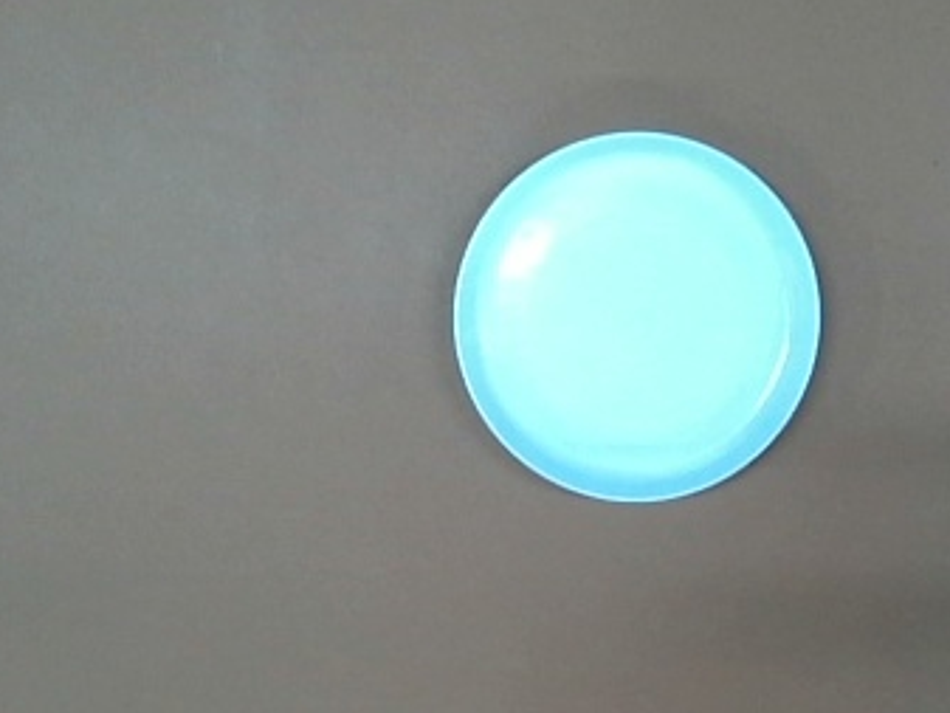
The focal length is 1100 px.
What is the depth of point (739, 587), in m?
0.598
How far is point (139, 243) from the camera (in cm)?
57.2
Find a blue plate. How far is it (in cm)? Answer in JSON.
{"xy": [641, 286], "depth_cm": 56.7}
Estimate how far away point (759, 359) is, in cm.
57.0
